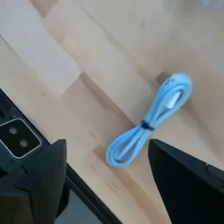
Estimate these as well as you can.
(1) what is distance of the spot at pixel (58, 186) to the camera
(A) 11.8 inches (B) 3.4 inches (C) 6.3 inches
Solution: (B) 3.4 inches
(2) How far off is the spot at pixel (45, 53) from whoever took this picture?
(A) 12.8 inches (B) 5.8 inches (C) 8.6 inches
Solution: (C) 8.6 inches
(3) Work out how far the spot at pixel (41, 127) is from the spot at pixel (58, 186).
(A) 6.7 inches (B) 3.7 inches
Solution: (A) 6.7 inches
(4) distance camera the spot at pixel (124, 136)
(A) 3.3 inches (B) 2.1 inches (C) 8.3 inches (D) 5.2 inches
Solution: (C) 8.3 inches
